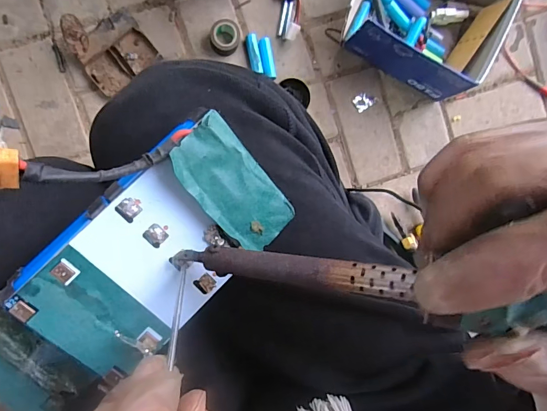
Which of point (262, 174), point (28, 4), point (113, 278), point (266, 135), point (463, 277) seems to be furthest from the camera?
point (28, 4)

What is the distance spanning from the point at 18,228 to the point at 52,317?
61mm

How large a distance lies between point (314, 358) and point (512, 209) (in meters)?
0.19

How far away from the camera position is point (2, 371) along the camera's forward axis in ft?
0.62

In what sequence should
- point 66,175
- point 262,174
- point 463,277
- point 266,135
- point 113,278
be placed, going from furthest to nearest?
point 266,135 → point 262,174 → point 113,278 → point 66,175 → point 463,277

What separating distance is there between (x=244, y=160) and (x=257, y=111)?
0.08 m

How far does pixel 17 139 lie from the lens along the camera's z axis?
1.916 feet

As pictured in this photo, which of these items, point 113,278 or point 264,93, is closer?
point 113,278

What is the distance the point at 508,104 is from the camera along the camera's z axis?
2.420 feet

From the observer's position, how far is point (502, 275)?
10.9cm

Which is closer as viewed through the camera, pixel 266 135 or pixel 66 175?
pixel 66 175

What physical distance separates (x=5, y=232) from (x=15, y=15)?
57.9cm

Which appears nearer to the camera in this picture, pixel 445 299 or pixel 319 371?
pixel 445 299

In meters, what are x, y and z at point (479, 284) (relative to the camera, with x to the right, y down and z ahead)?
(0.059, 0.023, 0.112)

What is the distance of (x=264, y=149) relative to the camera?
0.815 ft

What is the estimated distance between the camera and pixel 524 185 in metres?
0.12

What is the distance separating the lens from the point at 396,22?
0.67 m

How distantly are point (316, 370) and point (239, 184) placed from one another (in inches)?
6.30

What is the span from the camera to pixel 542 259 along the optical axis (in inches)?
4.10

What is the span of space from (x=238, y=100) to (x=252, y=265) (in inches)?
5.08

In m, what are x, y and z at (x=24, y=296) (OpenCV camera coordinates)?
(-0.109, 0.040, 0.155)

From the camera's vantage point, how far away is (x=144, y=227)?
0.18 metres

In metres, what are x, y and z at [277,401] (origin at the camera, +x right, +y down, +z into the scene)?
(0.002, 0.143, 0.266)
